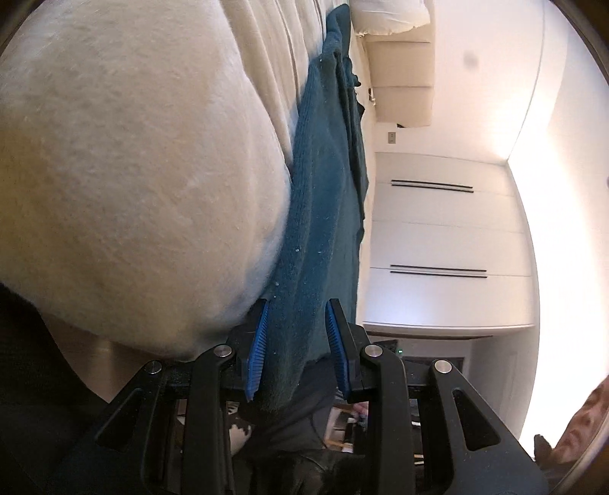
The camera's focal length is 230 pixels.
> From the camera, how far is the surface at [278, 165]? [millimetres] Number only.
118
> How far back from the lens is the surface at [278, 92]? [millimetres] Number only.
112
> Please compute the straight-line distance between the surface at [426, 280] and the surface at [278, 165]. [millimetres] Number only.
2509
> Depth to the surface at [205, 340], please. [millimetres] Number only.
92
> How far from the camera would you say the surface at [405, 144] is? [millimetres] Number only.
2572
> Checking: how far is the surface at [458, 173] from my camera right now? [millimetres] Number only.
2430
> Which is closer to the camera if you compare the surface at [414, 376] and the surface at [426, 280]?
surface at [414, 376]
